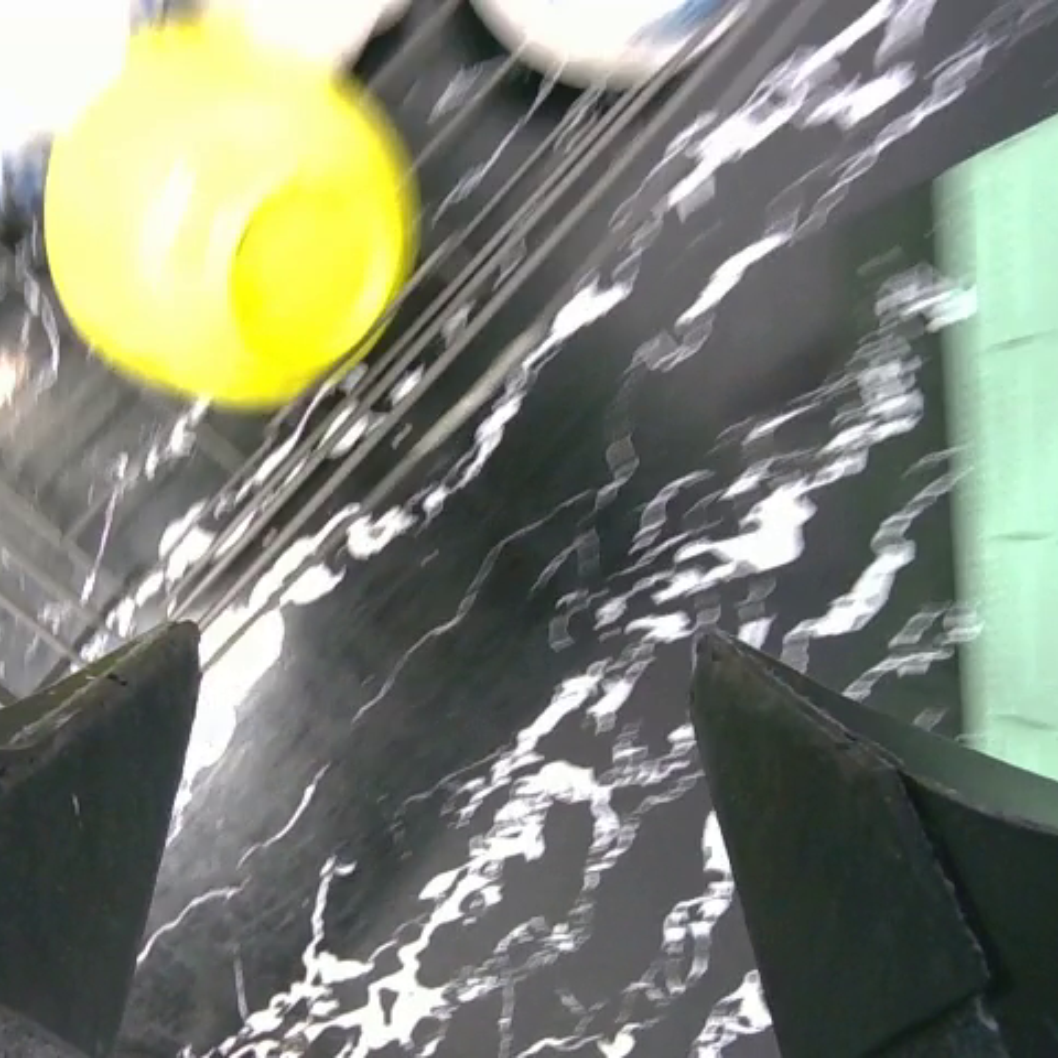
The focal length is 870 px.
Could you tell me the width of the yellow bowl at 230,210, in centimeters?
About 9.8 centimeters.
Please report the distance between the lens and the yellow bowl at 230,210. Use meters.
About 0.225 meters.
